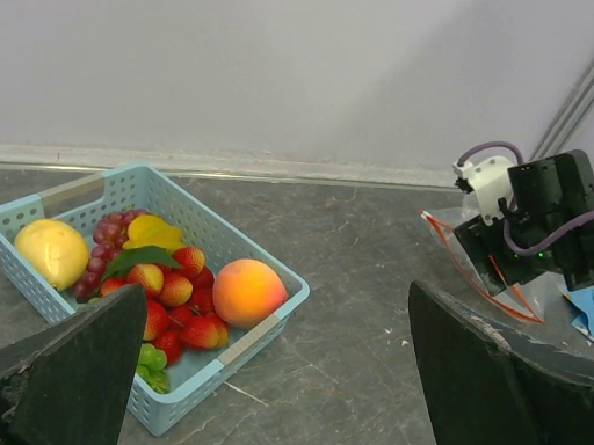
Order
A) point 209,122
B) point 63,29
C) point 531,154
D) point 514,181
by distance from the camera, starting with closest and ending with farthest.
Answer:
point 514,181 < point 63,29 < point 209,122 < point 531,154

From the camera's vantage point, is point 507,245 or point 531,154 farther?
point 531,154

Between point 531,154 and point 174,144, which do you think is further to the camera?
point 531,154

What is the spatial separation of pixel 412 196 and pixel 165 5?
54.6 cm

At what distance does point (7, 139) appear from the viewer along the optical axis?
66.4 centimetres

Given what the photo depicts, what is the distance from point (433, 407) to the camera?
124 millimetres

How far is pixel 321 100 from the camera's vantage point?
0.780m

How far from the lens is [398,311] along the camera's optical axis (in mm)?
623

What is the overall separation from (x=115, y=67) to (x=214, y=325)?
415mm

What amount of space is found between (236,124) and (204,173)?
9.7 cm

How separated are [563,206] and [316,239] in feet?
1.125

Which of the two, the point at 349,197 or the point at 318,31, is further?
the point at 349,197

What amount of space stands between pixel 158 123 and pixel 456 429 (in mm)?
696

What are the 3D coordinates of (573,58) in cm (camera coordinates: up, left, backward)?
(31.2, -52.7, -87.9)

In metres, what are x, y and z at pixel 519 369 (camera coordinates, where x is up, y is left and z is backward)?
(-0.026, -0.040, -0.081)

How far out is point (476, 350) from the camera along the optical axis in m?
0.098

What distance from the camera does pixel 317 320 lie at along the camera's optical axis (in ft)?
1.873

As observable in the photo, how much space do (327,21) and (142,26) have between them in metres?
0.272

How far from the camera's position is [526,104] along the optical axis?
921 mm

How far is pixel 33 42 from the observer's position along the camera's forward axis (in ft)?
1.938

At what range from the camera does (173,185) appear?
0.571 metres

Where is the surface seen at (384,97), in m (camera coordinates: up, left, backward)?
(0.221, -0.155, -0.814)

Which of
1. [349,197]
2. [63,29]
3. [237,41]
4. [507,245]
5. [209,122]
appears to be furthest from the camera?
[349,197]
